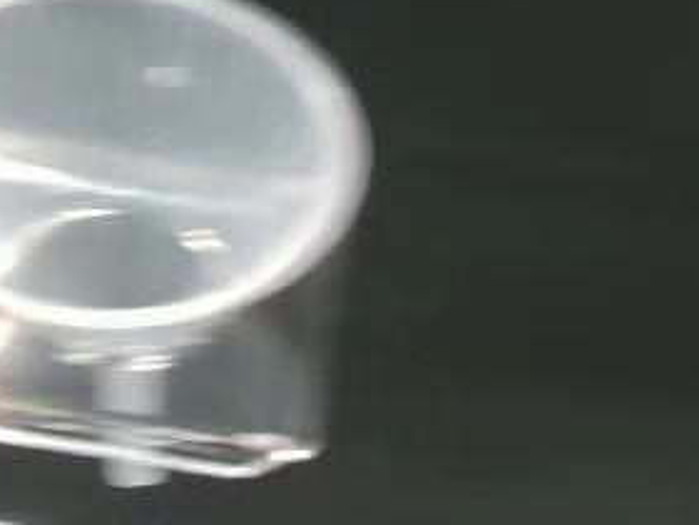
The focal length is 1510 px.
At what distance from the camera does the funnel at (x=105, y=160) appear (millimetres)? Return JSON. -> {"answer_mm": 319}
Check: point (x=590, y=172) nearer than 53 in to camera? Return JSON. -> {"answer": true}
